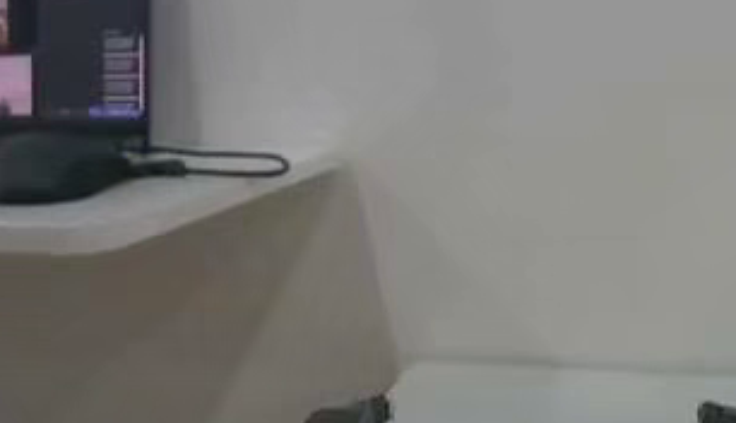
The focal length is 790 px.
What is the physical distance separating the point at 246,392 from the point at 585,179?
0.422 m

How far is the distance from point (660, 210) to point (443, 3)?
10.47 inches

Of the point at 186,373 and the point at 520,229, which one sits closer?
the point at 520,229

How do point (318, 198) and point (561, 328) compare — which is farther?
point (318, 198)

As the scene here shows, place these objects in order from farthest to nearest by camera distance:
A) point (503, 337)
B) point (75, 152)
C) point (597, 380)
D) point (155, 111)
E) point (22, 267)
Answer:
point (22, 267) → point (155, 111) → point (503, 337) → point (597, 380) → point (75, 152)

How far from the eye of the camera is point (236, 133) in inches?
31.56

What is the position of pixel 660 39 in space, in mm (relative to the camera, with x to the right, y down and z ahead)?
(249, -147, 643)

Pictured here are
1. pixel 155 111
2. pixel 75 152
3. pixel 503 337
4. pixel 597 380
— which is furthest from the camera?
pixel 155 111

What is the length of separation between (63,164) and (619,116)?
0.429 m

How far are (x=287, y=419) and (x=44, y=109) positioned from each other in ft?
1.251

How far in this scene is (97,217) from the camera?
49.0 cm

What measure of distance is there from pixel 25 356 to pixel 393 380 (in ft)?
1.397

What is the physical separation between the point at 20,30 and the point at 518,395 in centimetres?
57.3

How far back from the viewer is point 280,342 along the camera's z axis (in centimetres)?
83.2

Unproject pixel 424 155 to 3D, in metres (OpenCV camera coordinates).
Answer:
(0.055, -0.052, 0.738)

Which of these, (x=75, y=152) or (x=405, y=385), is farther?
(x=405, y=385)

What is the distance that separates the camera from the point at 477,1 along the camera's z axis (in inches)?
27.31

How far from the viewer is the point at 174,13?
80.2 centimetres

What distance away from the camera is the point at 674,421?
0.586 m

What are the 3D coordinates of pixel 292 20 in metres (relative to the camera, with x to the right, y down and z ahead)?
(-0.066, -0.177, 0.760)

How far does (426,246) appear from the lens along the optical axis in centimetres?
75.4

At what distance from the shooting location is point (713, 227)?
2.142ft

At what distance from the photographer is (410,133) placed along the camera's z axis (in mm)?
739
